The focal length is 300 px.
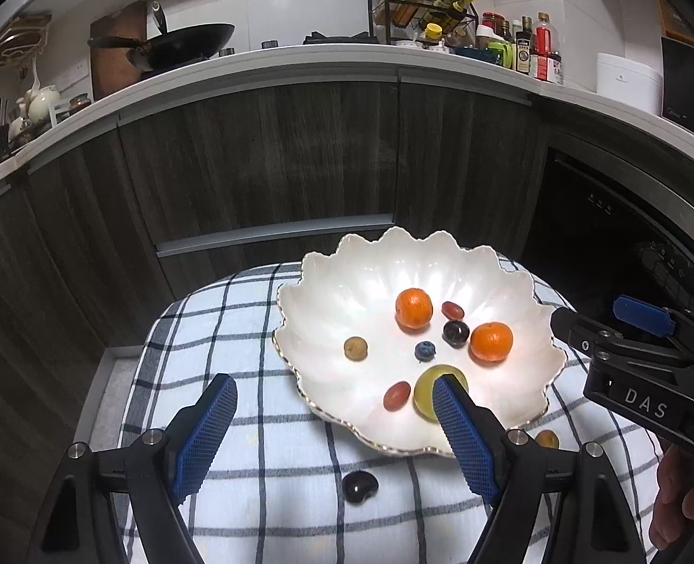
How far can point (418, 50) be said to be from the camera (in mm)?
431

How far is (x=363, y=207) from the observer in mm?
657

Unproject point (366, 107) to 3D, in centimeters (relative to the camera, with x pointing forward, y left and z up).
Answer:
(51.7, -4.1, 35.0)

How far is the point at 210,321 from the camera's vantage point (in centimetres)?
33.6

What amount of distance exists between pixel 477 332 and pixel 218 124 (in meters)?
0.566

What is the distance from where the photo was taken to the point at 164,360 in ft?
0.933

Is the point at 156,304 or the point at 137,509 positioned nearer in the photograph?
the point at 137,509

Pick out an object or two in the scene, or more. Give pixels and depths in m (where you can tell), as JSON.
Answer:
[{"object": "checked cloth", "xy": [251, 525], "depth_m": 0.161}, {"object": "white scalloped bowl", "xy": [338, 279], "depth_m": 0.346}, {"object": "spice rack", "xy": [420, 9]}, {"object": "white counter", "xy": [289, 62], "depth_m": 0.421}, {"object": "wok", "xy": [184, 43]}, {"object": "brown longan", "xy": [546, 439], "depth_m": 0.189}]

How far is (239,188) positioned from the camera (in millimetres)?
577

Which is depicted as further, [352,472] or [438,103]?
[438,103]

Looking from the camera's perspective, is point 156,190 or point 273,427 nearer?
point 273,427

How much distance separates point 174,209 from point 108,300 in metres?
0.393

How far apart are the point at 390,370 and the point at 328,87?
0.509m

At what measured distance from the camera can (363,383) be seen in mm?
269

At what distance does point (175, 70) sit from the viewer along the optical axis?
0.372 metres

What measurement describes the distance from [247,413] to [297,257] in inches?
19.36

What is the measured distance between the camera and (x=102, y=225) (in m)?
0.533

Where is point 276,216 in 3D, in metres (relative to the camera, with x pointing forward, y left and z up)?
(0.634, 0.155, 0.147)
